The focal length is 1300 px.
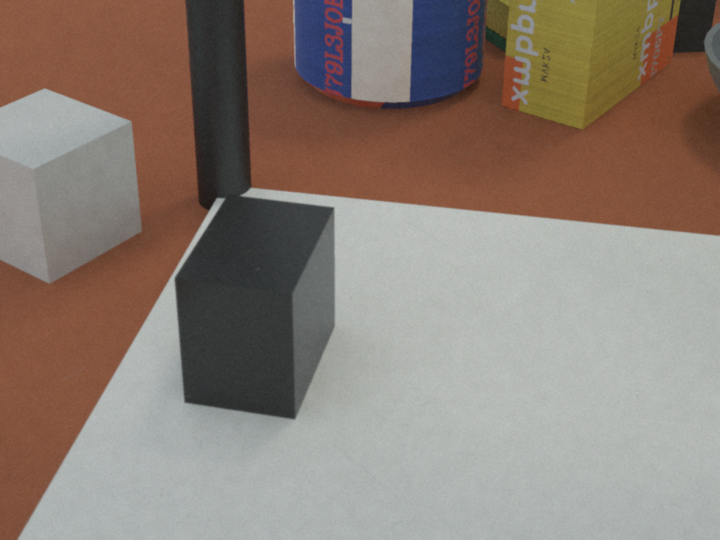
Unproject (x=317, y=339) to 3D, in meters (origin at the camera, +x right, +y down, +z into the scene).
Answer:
(-0.013, 0.021, 0.397)

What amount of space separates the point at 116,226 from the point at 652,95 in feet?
0.84

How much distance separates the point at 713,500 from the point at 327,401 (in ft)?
0.37

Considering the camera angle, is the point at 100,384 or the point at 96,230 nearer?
the point at 100,384

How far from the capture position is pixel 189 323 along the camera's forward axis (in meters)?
0.37

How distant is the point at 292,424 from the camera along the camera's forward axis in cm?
37.9

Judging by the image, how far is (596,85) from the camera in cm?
55.3

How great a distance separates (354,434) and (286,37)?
0.31 meters

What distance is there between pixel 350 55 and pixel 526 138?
83mm

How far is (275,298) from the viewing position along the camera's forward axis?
35.9 cm

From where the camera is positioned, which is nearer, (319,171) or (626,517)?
(626,517)

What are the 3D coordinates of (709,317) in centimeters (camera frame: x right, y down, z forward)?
(11.5, 1.6, 42.7)

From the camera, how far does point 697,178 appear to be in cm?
52.1

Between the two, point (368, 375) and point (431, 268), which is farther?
point (431, 268)

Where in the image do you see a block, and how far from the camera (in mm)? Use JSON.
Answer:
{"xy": [64, 184], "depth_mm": 442}

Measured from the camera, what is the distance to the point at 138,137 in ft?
1.80

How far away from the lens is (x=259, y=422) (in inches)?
14.94

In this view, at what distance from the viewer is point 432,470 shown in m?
0.36
